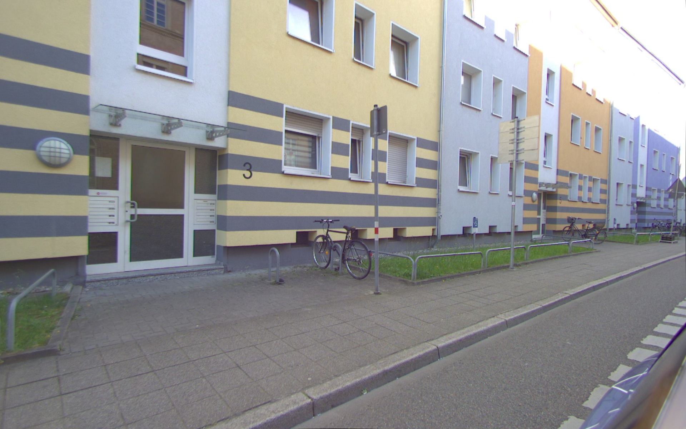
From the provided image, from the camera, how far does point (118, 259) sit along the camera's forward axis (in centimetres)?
575

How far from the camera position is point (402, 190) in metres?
9.84

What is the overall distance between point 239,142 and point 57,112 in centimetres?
269

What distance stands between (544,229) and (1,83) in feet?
61.4

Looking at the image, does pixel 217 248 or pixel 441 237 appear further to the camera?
pixel 441 237

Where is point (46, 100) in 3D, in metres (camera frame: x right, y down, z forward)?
(-3.94, -1.42, 4.79)

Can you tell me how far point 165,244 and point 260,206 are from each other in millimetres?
1789

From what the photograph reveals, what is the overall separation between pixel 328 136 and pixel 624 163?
896 inches

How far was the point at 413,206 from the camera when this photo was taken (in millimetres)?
10218

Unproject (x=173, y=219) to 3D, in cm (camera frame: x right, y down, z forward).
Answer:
(-294, 16, 633)

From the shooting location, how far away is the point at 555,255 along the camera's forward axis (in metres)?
10.3

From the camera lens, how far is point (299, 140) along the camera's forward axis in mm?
8138

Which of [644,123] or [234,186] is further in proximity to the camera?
[644,123]

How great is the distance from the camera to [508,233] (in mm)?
14050

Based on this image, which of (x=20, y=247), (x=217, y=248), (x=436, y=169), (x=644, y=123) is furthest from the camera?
(x=644, y=123)

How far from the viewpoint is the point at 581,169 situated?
18.1m

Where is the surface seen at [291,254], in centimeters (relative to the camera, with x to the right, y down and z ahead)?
(-101, 92, 765)

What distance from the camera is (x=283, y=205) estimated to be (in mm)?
7326

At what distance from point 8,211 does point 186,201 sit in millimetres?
2410

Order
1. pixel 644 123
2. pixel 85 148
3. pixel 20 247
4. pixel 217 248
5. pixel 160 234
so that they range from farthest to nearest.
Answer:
pixel 644 123 → pixel 217 248 → pixel 160 234 → pixel 85 148 → pixel 20 247

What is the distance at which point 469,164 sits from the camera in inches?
501

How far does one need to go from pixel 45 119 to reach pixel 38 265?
6.32 feet
